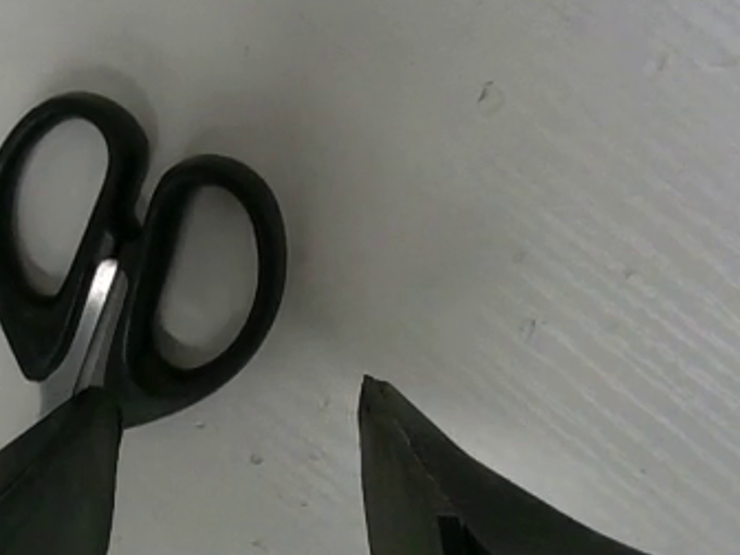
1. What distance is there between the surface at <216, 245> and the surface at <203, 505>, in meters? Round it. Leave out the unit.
0.06
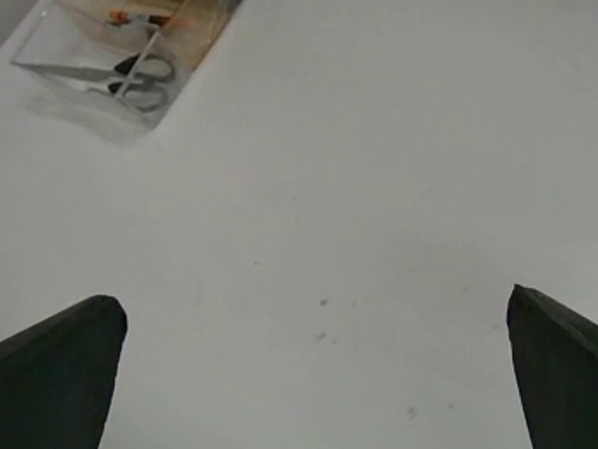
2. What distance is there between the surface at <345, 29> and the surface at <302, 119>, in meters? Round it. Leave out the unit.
0.11
